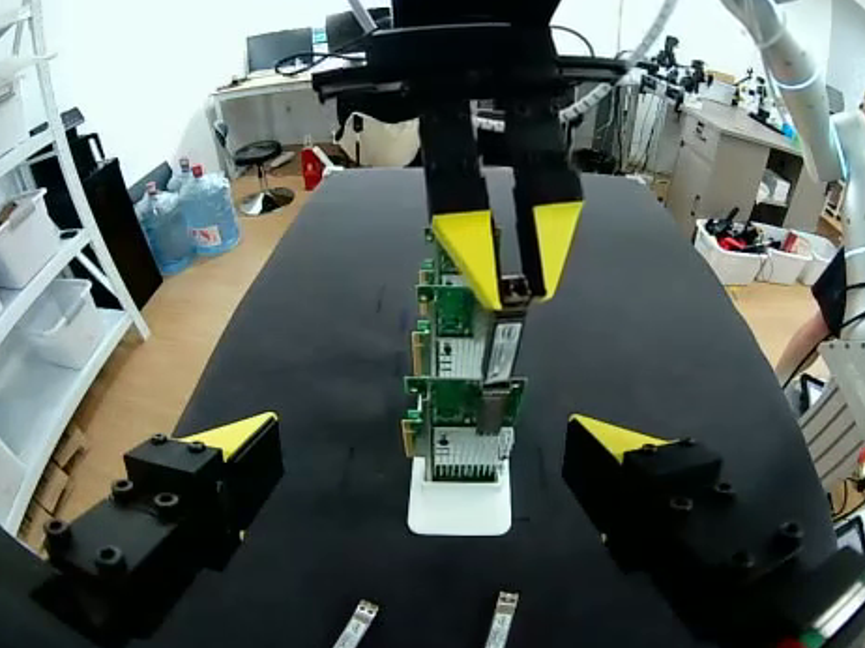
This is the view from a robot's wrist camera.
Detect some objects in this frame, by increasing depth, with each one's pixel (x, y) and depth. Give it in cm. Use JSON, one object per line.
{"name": "white plastic stand", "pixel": [437, 508], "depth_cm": 27.0}
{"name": "white storage bin", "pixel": [731, 268], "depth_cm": 150.1}
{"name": "clear water bottle", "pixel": [161, 216], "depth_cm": 163.0}
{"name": "clear water bottle", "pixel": [212, 221], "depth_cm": 182.4}
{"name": "black stool", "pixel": [268, 199], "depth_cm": 232.8}
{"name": "computer monitor", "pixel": [343, 30], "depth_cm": 243.5}
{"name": "computer monitor", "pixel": [264, 51], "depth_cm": 266.7}

